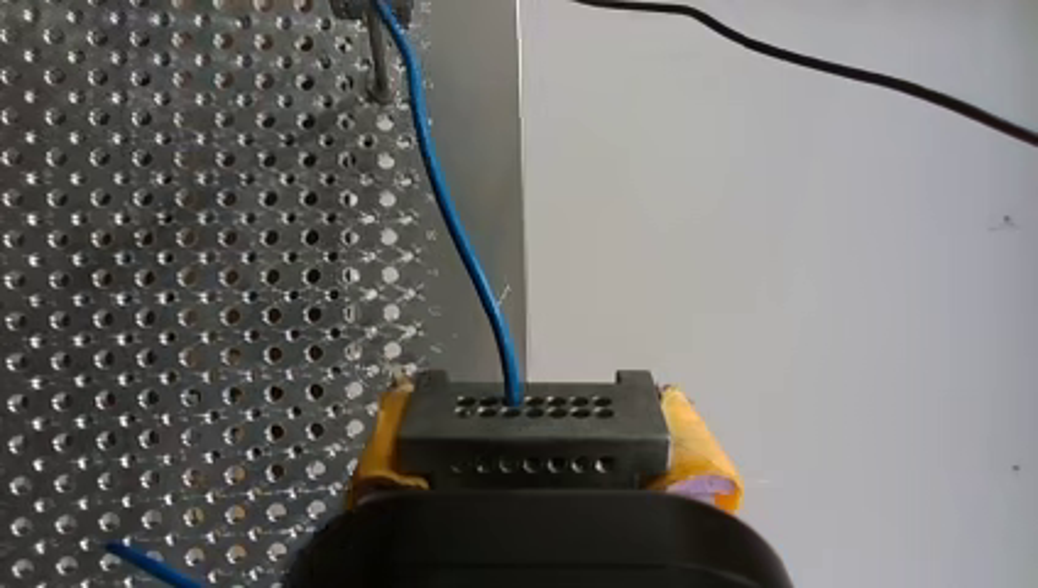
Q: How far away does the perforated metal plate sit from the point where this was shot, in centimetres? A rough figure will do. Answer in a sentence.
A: I'd estimate 38 cm.
